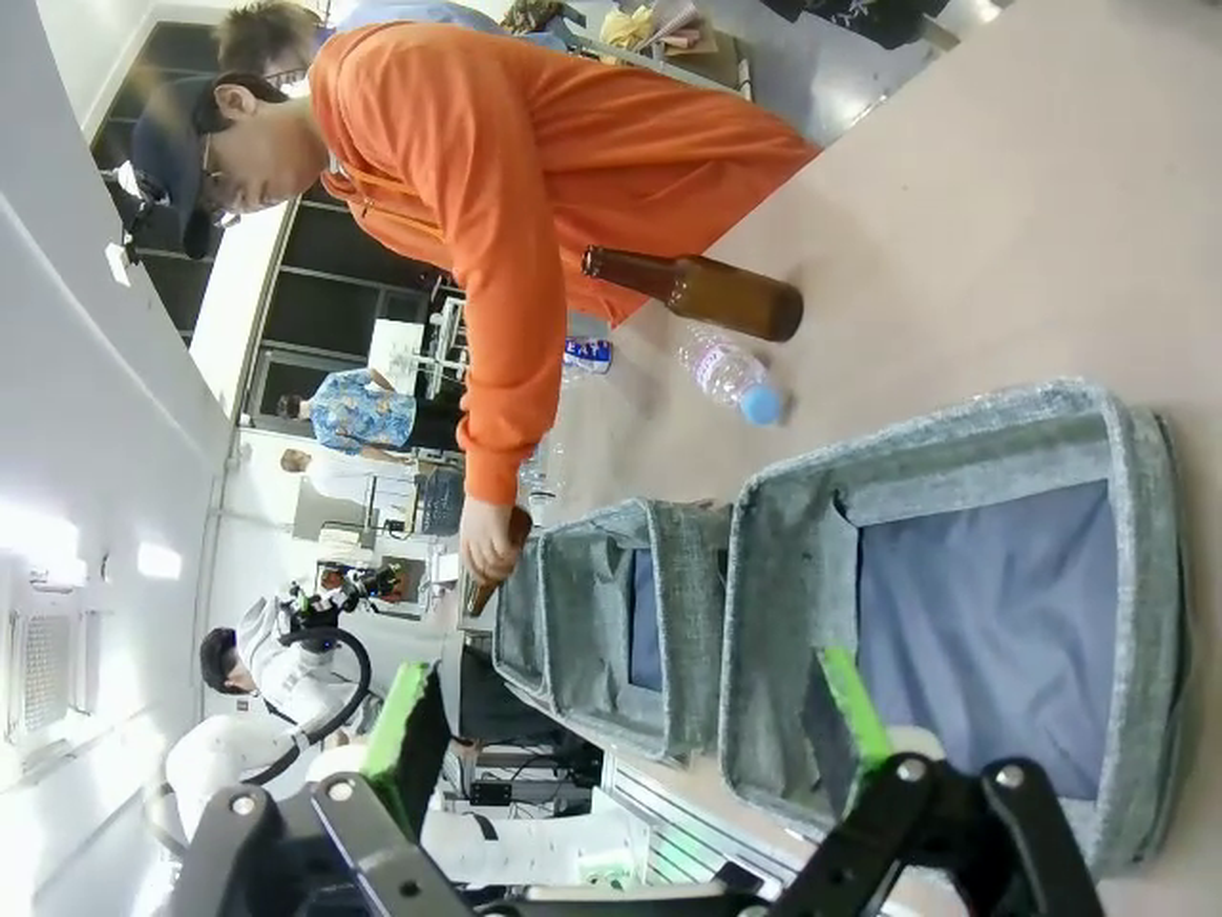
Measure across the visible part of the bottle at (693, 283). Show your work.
Actual size ≈ 5.1 cm
Edge pixels: (685, 315), (701, 256)
Size in the image = √((701 - 685)² + (315 - 256)²) = 61 px
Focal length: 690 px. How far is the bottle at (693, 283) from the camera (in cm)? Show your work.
Distance = focal length × actual size / size in the image = 690 × 5.1 / 61 = 57.7 cm
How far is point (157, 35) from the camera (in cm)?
368.8
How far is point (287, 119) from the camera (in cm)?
73.4
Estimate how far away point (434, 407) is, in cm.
448.7
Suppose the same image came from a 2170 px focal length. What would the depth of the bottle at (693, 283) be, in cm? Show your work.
Distance = focal length × actual size / size in the image = 2170 × 5.1 / 61 = 181.4 cm
